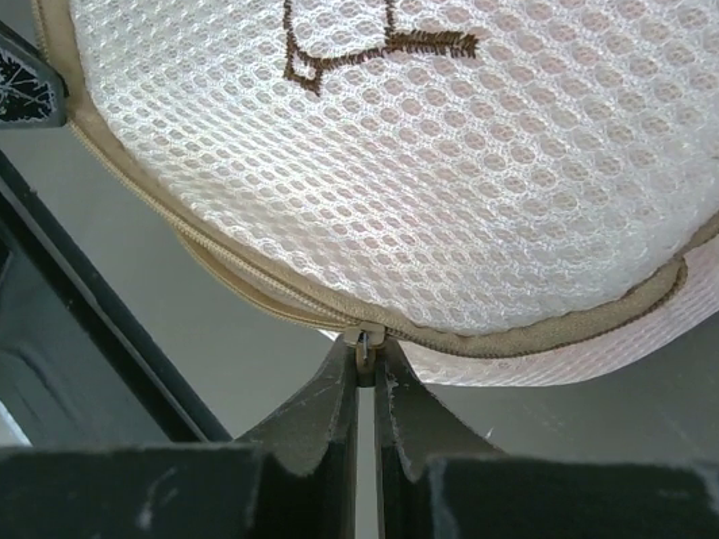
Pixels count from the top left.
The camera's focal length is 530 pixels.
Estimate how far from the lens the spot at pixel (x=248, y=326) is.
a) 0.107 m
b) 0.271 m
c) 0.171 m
b

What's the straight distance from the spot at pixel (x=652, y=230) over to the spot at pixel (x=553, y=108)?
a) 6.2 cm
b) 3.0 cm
b

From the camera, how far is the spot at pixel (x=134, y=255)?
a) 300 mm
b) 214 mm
a

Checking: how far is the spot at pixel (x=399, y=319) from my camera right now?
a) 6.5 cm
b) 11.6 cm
b

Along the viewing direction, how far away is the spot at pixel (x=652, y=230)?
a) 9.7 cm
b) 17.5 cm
a

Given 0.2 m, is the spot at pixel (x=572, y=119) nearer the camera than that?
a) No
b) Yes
b

